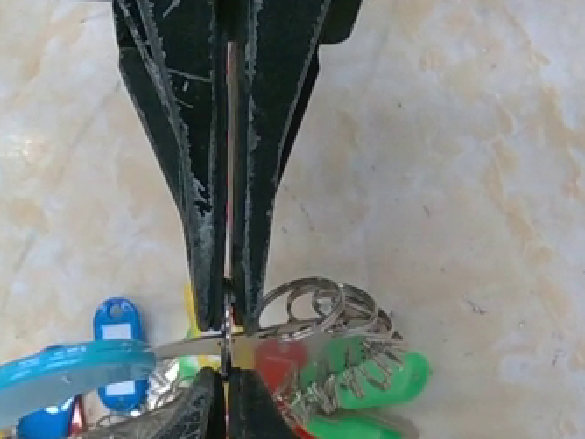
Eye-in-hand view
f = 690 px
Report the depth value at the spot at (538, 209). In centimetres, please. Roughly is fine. 31 centimetres or so.
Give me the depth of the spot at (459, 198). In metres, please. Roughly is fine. Around 0.31 metres.
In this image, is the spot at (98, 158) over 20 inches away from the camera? No
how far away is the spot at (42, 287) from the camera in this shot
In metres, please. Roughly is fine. Looks like 0.30 metres.
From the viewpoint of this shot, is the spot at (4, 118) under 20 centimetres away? No
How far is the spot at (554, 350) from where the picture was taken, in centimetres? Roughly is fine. That's 29 centimetres.
